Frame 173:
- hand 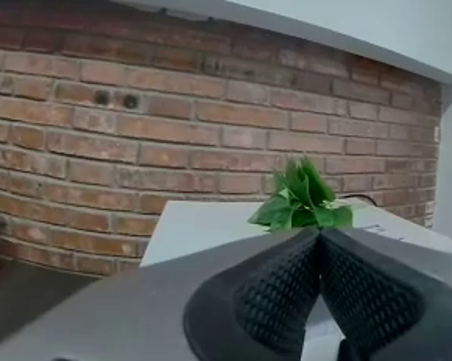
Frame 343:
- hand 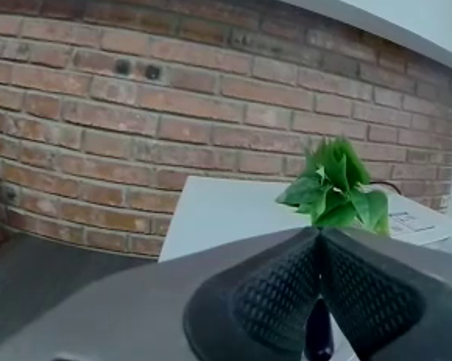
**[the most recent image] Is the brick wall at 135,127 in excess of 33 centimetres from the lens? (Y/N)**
Y

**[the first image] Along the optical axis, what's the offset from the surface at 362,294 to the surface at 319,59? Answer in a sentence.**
The surface at 319,59 sits deeper in the scene than the surface at 362,294, by 49.3 centimetres.

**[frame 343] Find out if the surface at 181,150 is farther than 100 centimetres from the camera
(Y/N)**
N

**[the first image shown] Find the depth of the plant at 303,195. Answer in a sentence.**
The photo places the plant at 303,195 at a depth of 31.2 centimetres.

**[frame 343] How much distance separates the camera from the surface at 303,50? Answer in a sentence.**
The distance from the camera to the surface at 303,50 comes out to 50.8 centimetres.

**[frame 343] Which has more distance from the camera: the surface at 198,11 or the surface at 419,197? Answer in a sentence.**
Between the surface at 419,197 and the surface at 198,11, the greater distance from the camera belongs to the surface at 419,197.

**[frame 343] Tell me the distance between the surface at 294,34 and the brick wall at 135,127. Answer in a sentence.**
From the surface at 294,34 to the brick wall at 135,127 it is 43.8 centimetres.

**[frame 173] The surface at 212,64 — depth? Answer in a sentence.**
The surface at 212,64 is at a depth of 55.2 centimetres.

